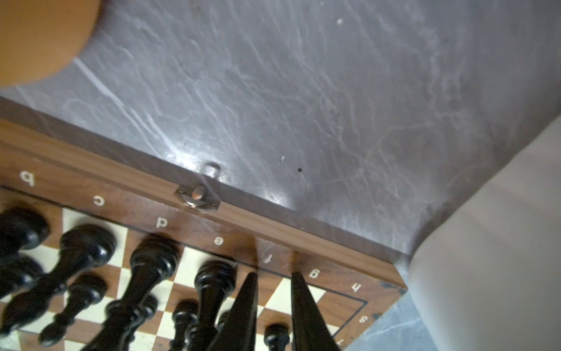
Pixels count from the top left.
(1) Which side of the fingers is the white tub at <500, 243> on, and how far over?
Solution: 9.0 cm right
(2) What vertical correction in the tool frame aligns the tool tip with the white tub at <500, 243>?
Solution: 2.9 cm up
